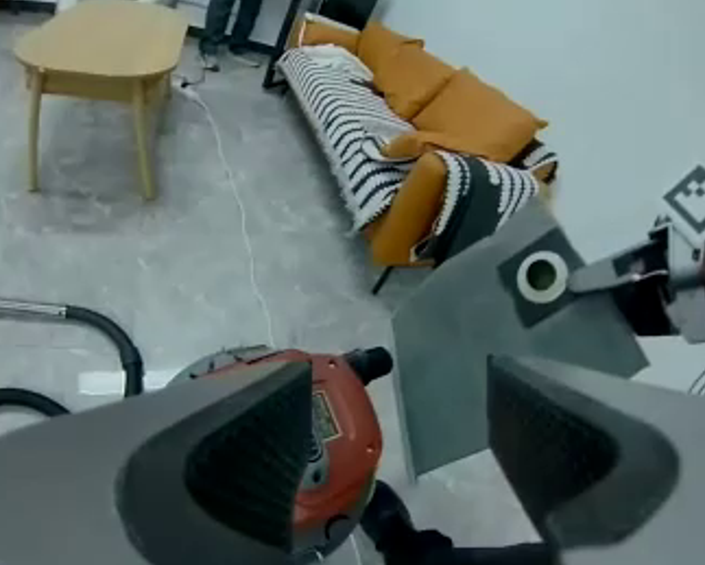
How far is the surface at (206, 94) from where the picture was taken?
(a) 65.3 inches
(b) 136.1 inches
(a)
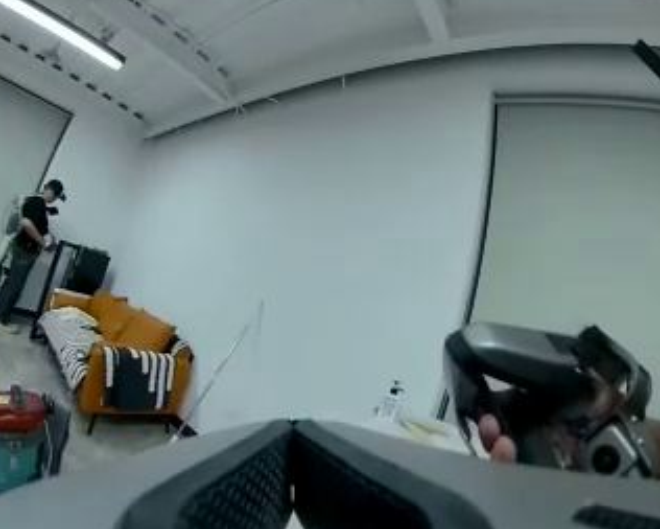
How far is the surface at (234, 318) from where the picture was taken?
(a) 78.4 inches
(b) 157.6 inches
(a)
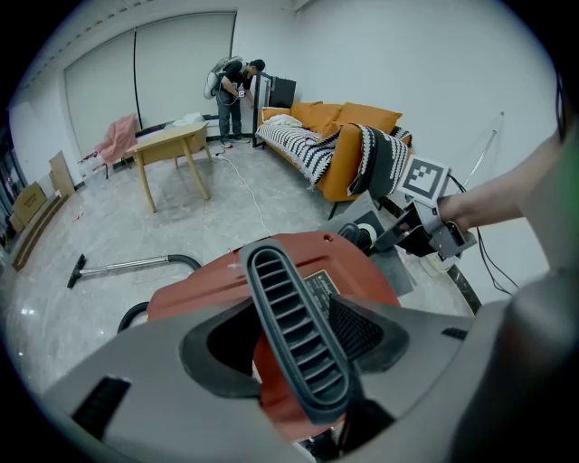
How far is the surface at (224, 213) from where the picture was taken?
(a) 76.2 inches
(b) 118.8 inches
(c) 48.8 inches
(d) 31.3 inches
(d)
